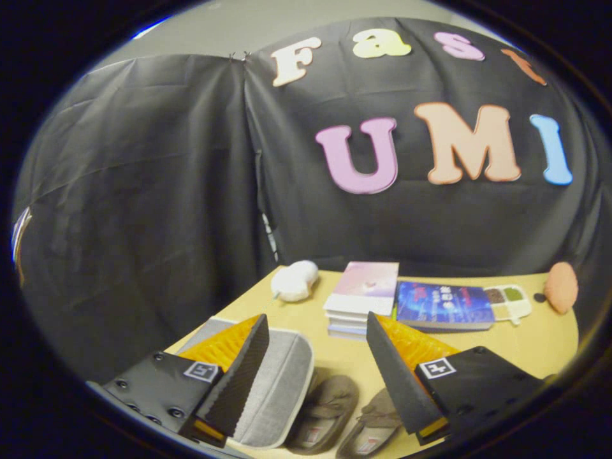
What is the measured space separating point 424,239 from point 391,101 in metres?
0.638

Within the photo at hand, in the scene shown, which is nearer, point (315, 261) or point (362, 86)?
point (362, 86)

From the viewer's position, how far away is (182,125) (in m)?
0.681

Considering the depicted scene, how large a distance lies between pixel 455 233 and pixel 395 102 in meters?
0.623

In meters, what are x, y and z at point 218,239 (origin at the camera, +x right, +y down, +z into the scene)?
(-0.378, 0.045, 0.846)

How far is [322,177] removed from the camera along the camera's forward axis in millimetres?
888

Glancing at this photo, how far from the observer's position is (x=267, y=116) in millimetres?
924

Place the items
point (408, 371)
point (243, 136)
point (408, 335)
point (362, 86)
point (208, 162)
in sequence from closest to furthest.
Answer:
point (408, 371) → point (408, 335) → point (362, 86) → point (208, 162) → point (243, 136)

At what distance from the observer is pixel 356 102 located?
26.90 inches

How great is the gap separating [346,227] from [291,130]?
1.915ft

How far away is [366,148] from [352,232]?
40.5 centimetres

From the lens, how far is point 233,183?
3.054 feet

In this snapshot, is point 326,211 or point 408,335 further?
point 326,211

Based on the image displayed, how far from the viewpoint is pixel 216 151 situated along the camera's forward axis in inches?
33.21

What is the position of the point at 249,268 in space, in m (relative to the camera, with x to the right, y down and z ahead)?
(-0.272, 0.208, 0.960)

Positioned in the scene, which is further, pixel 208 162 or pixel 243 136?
pixel 243 136

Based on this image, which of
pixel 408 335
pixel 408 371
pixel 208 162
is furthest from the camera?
pixel 208 162

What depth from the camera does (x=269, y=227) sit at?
107.7cm

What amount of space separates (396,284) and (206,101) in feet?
3.923

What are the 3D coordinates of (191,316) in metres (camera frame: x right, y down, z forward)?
(-0.460, 0.381, 0.668)

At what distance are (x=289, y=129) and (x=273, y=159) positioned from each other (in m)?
0.184

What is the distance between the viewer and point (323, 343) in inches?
17.36

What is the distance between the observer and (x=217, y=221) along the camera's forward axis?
851 mm
